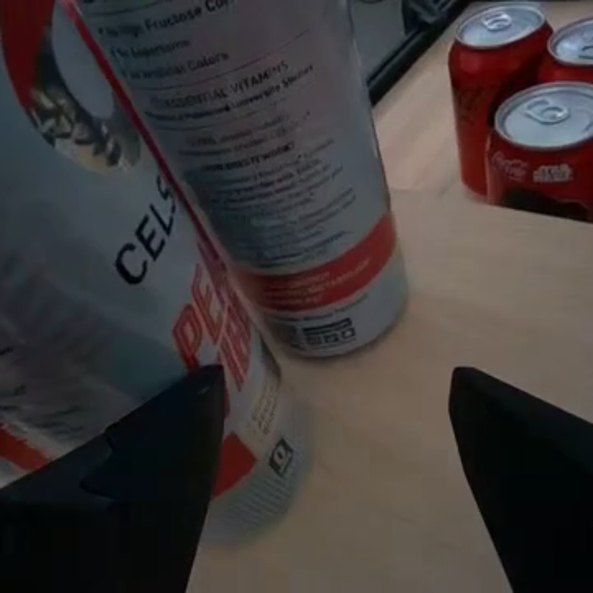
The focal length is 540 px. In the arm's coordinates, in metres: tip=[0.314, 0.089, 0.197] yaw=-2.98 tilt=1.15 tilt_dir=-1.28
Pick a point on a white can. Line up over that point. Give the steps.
White can: pixel (14, 256)
Where the gripper would land: (386, 507)
Error right in the picture: about -0.034 m
Error up in the picture: about -0.009 m (as if seen from straight overhead; perspective puts the point's pixel above the landing spot)
Picture right, in the arm's axes = (cos(yaw), sin(yaw)) = (cos(-2.98), sin(-2.98)) = (-0.987, -0.161)
Picture up, in the arm's axes = (-sin(yaw), cos(yaw)) = (0.161, -0.987)
Move = error right * picture right + error up * picture up = -0.034 * (-0.987, -0.161) + (-0.009) * (0.161, -0.987) = (0.032, 0.014) m
Target = tip + move = (0.314, 0.089) + (0.032, 0.014) = (0.346, 0.103) m
Length of the move = sqrt(0.032^2 + 0.014^2) = 0.035 m
Lined up already (within 0.02 m)? 0.035 >= 0.02, so no
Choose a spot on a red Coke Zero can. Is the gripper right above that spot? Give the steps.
Red Coke Zero can: pixel (504, 33)
Where the gripper would land: (386, 507)
Error right in the picture: about 0.110 m
Error up in the picture: about 0.283 m
Picture right, in the arm's axes = (cos(yaw), sin(yaw)) = (cos(-2.98), sin(-2.98)) = (-0.987, -0.161)
Picture up, in the arm's axes = (-sin(yaw), cos(yaw)) = (0.161, -0.987)
Move = error right * picture right + error up * picture up = 0.110 * (-0.987, -0.161) + 0.283 * (0.161, -0.987) = (-0.063, -0.297) m
Target = tip + move = (0.314, 0.089) + (-0.063, -0.297) = (0.251, -0.208) m
Length of the move = sqrt((-0.063)^2 + (-0.297)^2) = 0.304 m
Lined up (within 0.02 m)? 0.304 >= 0.02, so no
